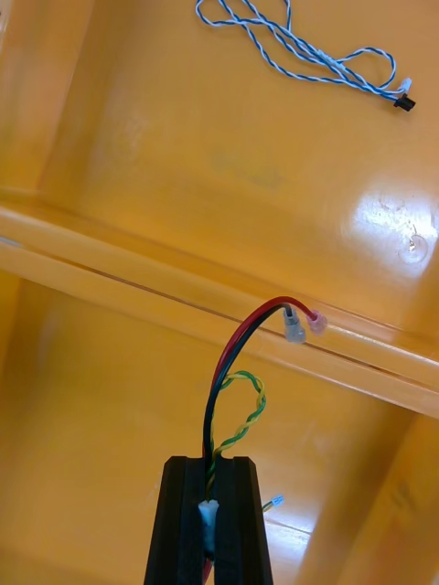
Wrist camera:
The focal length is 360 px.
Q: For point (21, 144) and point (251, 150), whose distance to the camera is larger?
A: Point (251, 150)
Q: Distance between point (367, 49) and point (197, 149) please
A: ~123 millimetres
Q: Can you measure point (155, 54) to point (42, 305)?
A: ~182 millimetres
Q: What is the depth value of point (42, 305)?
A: ~252 millimetres
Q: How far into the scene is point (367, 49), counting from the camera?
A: ~225 millimetres
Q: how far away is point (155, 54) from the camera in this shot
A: ~226 millimetres
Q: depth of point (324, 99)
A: ~231 millimetres
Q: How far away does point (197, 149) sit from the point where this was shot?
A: ~236 millimetres
